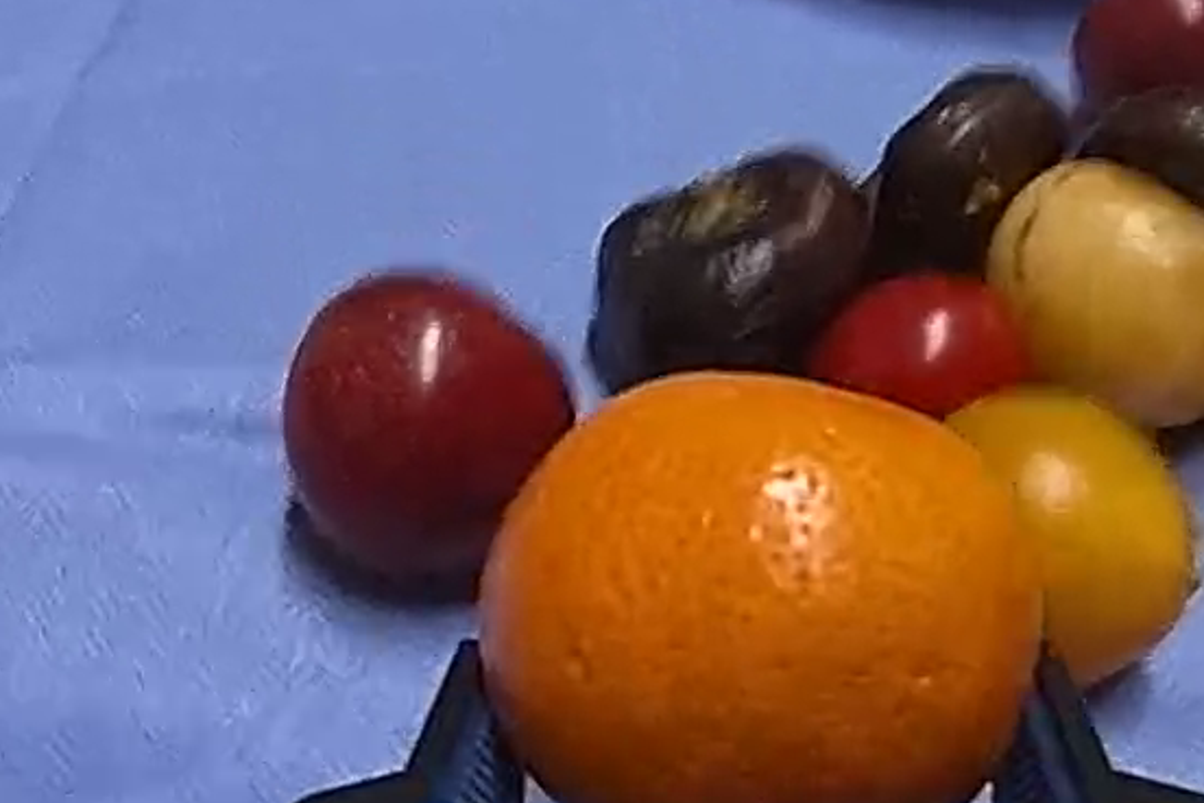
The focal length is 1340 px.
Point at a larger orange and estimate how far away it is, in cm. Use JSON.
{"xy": [753, 601], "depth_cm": 9.6}
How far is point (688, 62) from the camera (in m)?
0.272
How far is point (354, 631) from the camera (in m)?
0.168
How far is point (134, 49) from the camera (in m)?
0.274
